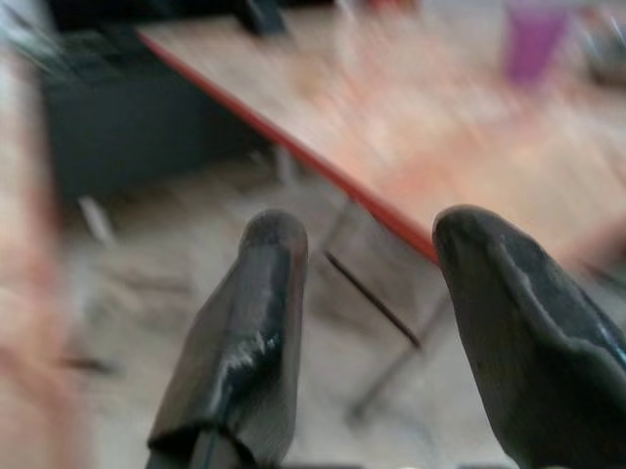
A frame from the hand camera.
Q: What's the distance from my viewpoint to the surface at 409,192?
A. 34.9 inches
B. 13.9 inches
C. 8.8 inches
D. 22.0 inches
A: B
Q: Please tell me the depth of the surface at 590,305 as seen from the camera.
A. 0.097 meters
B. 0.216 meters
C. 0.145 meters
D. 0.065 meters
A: D
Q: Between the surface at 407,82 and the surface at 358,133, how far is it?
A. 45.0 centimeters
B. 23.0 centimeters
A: B
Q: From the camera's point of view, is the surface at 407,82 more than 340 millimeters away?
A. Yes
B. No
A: A
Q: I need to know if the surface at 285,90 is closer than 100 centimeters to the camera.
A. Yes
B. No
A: A
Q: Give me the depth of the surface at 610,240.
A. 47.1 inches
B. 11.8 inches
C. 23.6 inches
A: B
